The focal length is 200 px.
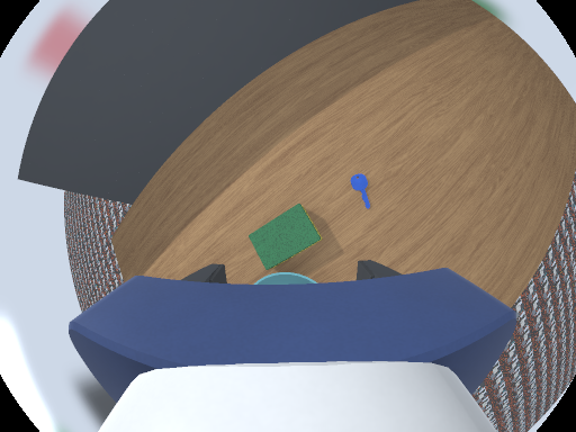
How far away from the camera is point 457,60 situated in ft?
0.86

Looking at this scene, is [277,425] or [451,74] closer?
[277,425]

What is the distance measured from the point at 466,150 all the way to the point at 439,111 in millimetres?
87

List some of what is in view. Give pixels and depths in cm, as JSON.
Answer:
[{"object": "key", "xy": [360, 187], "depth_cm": 29.8}, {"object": "sponge", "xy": [285, 236], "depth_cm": 29.4}]

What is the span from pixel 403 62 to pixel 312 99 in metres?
0.23

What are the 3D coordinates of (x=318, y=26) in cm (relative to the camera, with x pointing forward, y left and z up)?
(48.1, -10.6, 64.8)

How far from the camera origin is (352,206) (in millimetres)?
302

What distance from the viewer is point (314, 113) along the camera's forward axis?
13.26 inches

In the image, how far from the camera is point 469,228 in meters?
0.24

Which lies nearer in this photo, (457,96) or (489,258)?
(489,258)

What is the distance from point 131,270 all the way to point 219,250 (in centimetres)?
32.1

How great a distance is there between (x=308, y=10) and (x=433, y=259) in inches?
29.23

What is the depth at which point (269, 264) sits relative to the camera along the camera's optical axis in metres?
0.30

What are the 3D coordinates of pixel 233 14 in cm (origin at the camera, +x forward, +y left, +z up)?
(32.7, 14.0, 51.7)

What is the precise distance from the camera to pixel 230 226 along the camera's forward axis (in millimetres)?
353

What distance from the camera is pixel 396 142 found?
29.3 centimetres

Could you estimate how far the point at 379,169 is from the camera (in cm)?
29.6
